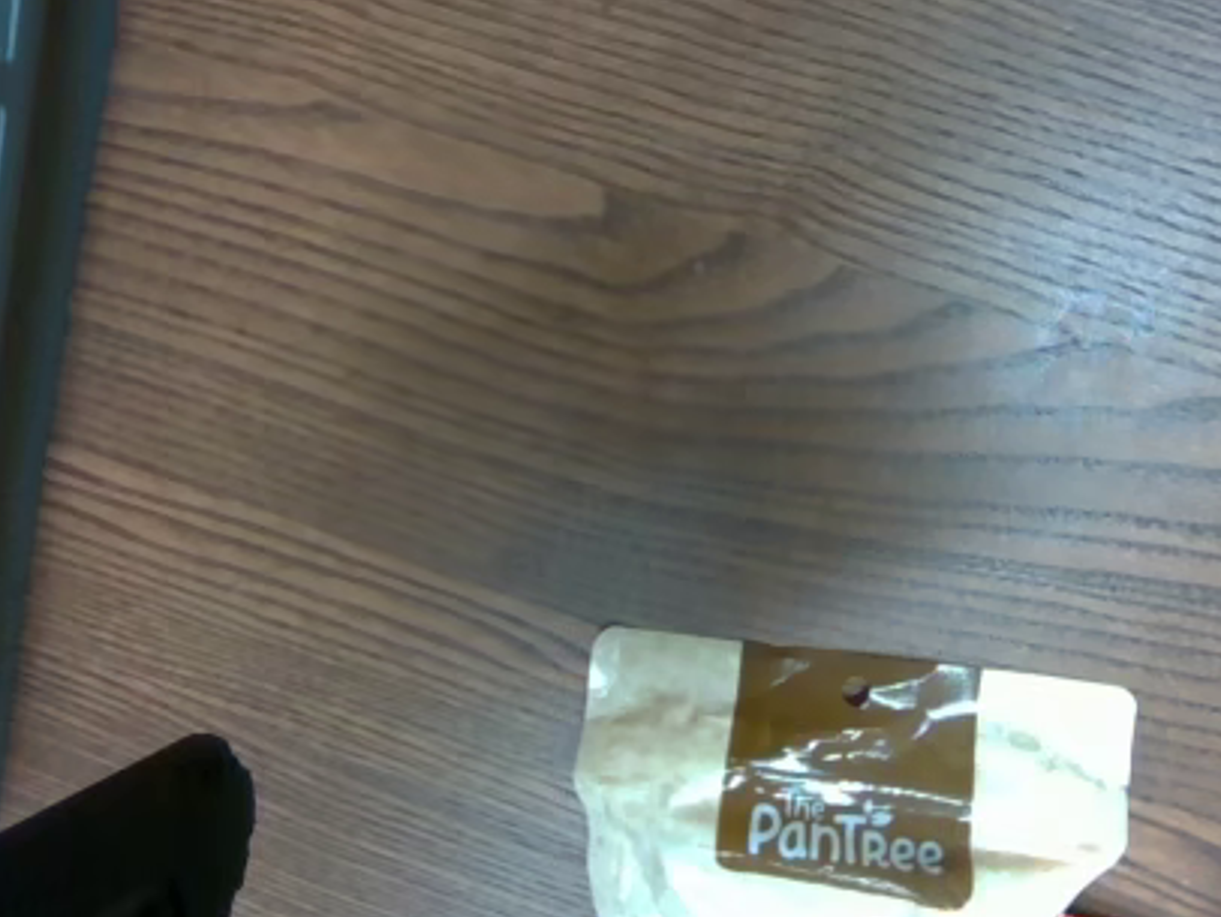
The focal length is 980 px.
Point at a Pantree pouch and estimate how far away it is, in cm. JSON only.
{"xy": [855, 807], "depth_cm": 27.1}
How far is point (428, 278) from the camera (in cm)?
27.7
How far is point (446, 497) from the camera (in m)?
0.29
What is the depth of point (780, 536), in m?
0.28
